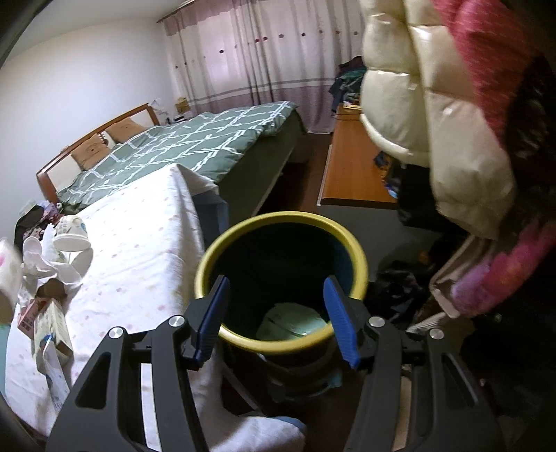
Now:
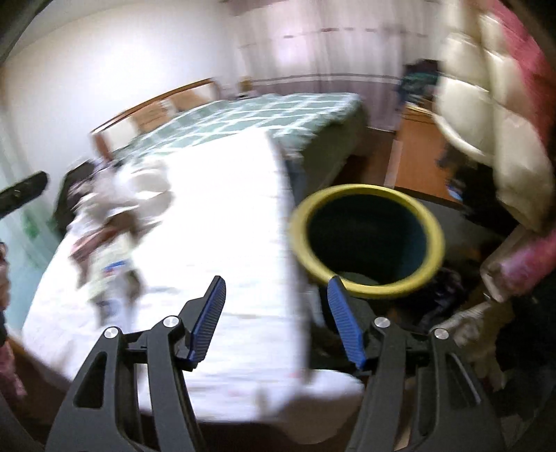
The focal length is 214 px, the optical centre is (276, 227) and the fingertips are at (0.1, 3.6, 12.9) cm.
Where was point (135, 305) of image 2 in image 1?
[69, 372]
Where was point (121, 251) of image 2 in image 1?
[51, 322]
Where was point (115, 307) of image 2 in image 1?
[54, 376]
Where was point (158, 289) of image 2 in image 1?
[81, 357]
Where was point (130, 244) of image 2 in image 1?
[58, 313]
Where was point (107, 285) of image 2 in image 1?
[45, 358]
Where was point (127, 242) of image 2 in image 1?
[55, 311]
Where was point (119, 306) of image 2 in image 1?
[57, 376]
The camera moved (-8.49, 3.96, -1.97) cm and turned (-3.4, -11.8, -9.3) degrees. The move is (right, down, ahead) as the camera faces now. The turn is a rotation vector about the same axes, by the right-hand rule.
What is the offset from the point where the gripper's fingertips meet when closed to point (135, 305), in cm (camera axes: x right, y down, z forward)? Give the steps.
In image 1: (69, 372)
Lens distortion: too large to triangulate
Depth ≈ 20.1 cm
Right of the camera ≈ -16.7 cm
Down from the camera ≈ 9.2 cm
From the fingertips = (right, down, depth) − fingertips = (-16.7, 9.2, 20.1) − (0.1, 3.6, 12.9) = (-16.8, 5.6, 7.2) cm
Between the fingers? no
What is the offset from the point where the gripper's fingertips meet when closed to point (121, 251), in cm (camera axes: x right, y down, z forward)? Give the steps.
In image 1: (51, 322)
Lens distortion: too large to triangulate
Depth ≈ 23.0 cm
Right of the camera ≈ -20.7 cm
Down from the camera ≈ 3.2 cm
From the fingertips = (right, down, depth) − fingertips = (-20.7, 3.2, 23.0) − (0.1, 3.6, 12.9) = (-20.8, -0.4, 10.1) cm
Between the fingers? no
